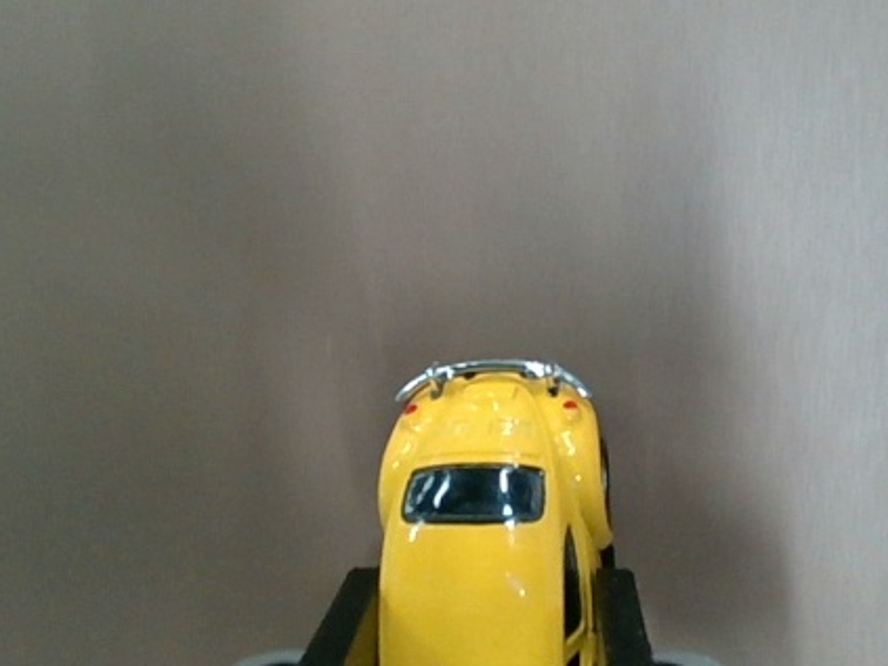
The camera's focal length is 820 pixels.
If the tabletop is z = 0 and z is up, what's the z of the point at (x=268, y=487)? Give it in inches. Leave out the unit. 0.0
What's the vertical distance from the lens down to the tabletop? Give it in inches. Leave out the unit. 6.8
